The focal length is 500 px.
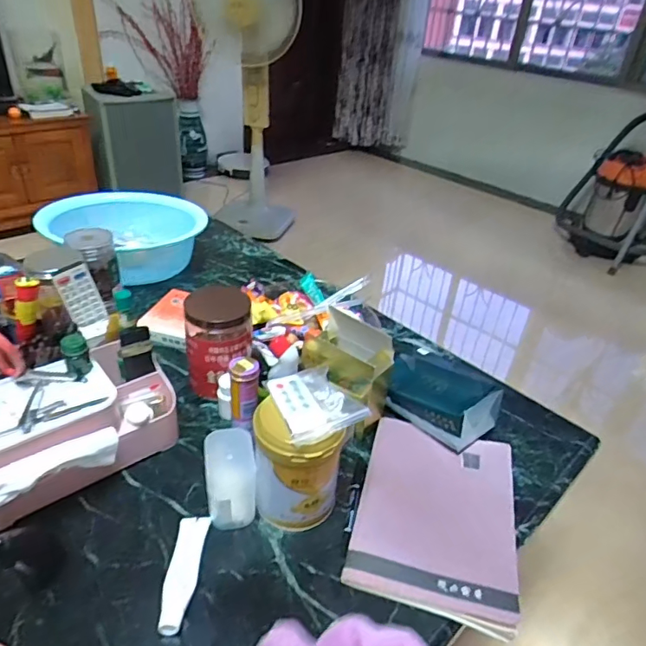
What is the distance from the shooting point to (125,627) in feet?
1.60

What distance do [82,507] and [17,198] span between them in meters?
1.90

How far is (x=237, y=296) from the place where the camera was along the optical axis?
0.71 m

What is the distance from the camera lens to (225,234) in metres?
1.26

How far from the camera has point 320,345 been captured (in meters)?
0.72

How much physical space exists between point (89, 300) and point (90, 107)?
1.95 m

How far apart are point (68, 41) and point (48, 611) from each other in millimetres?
2633

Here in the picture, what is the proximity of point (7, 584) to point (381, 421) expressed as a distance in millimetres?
478

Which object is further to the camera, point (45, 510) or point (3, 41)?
point (3, 41)

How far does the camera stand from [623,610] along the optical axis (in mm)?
1150

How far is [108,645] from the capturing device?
1.555 feet

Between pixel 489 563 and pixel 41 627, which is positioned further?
pixel 489 563

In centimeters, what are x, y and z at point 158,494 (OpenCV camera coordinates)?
(-20.1, 21.1, 61.4)

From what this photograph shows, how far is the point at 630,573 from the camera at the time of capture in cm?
114.1

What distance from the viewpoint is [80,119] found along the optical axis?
221.7 cm

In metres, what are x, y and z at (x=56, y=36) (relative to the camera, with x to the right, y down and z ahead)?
(-1.223, -1.314, 2.300)

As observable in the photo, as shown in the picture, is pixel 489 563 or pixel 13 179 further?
pixel 13 179

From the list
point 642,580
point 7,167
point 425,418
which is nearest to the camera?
point 425,418

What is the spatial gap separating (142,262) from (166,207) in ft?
0.43

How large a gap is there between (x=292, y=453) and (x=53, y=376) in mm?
315

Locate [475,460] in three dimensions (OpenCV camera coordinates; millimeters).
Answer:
(207, 186, 679)

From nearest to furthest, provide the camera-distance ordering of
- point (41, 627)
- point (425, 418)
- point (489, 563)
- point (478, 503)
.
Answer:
point (41, 627), point (489, 563), point (478, 503), point (425, 418)

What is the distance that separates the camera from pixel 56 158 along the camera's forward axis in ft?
6.97
